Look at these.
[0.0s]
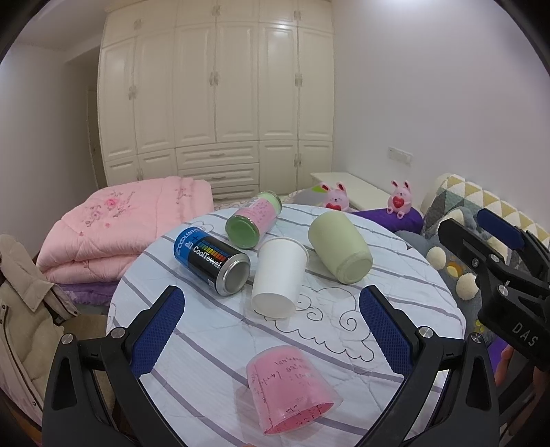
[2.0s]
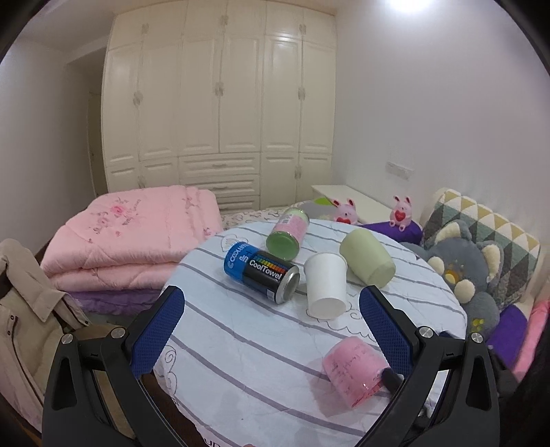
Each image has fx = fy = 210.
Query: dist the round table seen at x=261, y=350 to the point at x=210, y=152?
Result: About 186.7 centimetres
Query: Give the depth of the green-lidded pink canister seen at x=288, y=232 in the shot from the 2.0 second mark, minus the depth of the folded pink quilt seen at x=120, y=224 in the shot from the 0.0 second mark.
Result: -36.9 centimetres
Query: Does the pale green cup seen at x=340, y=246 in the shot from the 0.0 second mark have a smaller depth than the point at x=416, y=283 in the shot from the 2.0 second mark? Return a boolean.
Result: True
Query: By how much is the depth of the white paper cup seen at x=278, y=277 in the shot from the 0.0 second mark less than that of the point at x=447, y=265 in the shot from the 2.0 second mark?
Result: 38.9 centimetres
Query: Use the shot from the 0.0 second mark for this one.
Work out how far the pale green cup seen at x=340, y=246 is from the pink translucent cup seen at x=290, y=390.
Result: About 20.8 centimetres
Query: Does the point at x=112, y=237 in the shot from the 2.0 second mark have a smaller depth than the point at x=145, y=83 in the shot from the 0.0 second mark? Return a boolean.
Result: True
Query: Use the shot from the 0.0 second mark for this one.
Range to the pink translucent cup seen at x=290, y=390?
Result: About 11.3 centimetres
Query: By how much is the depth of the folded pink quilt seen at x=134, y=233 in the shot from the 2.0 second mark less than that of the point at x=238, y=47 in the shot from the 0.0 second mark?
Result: 61.4 centimetres
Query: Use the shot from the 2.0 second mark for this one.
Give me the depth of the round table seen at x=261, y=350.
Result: About 23.0 centimetres
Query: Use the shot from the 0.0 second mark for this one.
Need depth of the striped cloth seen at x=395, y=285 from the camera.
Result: About 27.6 centimetres
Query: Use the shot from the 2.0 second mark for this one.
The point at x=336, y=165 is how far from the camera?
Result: About 206.2 centimetres
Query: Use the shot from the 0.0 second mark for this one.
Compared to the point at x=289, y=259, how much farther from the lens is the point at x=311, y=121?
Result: About 162.0 centimetres
